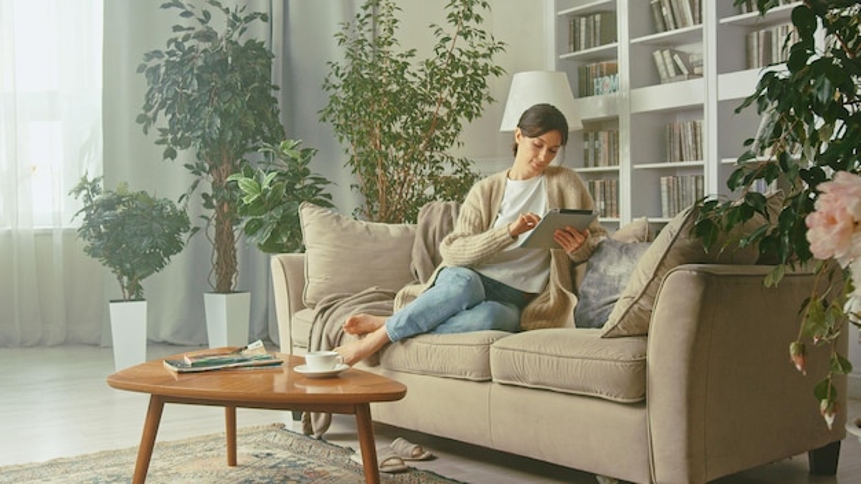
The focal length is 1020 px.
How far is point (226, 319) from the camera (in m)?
5.109
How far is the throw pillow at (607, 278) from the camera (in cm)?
302.5
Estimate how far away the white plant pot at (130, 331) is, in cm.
485.2
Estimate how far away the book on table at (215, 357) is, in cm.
271.3
